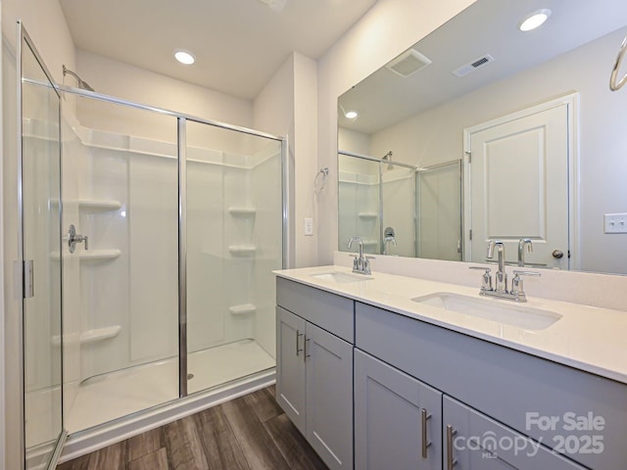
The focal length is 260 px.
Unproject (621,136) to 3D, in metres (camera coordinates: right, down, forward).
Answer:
(0.97, -0.31, 0.81)

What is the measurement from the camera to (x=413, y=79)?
1449 mm

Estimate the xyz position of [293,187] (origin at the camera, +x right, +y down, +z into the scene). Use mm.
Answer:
(-160, -379, 2047)

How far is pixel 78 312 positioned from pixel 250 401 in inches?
53.3

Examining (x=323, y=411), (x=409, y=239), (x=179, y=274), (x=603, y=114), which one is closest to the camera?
(x=603, y=114)

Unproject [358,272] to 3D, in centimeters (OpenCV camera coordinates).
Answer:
(28, 24, 162)

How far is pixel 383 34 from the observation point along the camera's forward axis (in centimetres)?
157

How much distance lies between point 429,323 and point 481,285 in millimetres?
549

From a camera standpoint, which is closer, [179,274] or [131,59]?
[179,274]

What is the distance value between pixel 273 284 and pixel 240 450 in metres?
1.09

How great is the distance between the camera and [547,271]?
0.95 meters

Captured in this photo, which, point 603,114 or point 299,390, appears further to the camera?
point 299,390

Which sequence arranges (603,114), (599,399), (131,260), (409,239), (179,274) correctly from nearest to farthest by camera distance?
(599,399) < (603,114) < (409,239) < (179,274) < (131,260)

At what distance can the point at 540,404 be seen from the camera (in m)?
0.54

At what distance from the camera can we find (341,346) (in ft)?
3.48

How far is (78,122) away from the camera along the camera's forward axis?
6.37ft

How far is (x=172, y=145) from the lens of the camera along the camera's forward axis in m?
2.23

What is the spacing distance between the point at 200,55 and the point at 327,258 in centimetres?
193

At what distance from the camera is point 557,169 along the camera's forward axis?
93 centimetres

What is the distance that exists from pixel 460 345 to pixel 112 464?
169cm

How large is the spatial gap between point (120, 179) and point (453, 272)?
2446 millimetres

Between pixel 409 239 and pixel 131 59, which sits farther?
pixel 131 59

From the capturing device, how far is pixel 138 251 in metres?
2.13
